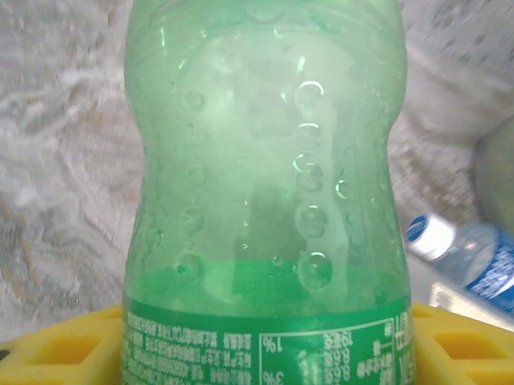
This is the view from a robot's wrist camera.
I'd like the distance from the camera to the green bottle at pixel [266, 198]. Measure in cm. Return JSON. {"result_cm": 5.7}
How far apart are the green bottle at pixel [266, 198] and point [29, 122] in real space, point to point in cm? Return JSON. {"result_cm": 26.1}
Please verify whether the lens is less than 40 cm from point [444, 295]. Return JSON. {"result": true}
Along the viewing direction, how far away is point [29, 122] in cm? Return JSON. {"result_cm": 24.8}
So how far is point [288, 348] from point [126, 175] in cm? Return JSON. {"result_cm": 22.7}
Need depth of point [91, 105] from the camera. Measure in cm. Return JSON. {"result_cm": 26.6}
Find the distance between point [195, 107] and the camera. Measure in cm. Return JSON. {"result_cm": 6.3}
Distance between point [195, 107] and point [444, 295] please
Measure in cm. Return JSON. {"result_cm": 20.9}
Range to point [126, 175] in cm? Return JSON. {"result_cm": 24.9}
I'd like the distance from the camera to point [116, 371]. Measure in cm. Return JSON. {"result_cm": 6.5}
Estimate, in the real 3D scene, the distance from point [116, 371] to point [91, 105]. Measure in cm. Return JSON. {"result_cm": 24.9}
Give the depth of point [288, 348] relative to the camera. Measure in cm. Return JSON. {"result_cm": 4.9}
